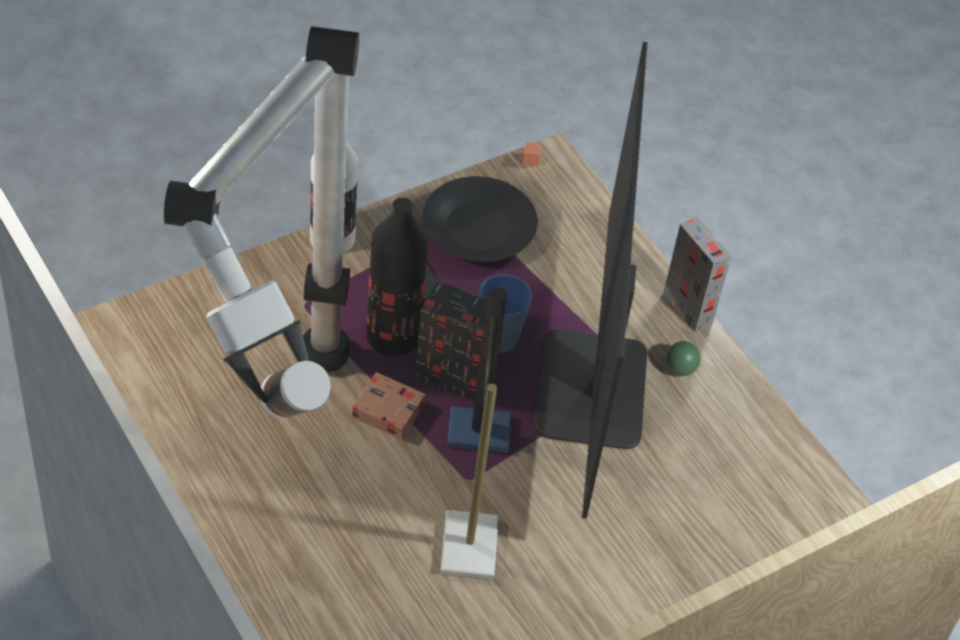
distance from camera to the box at 696,274: 303 cm.
the bottle at 296,389 depth (from camera): 242 cm.
Distance (the box at 696,274, the bottle at 296,389): 86 cm.
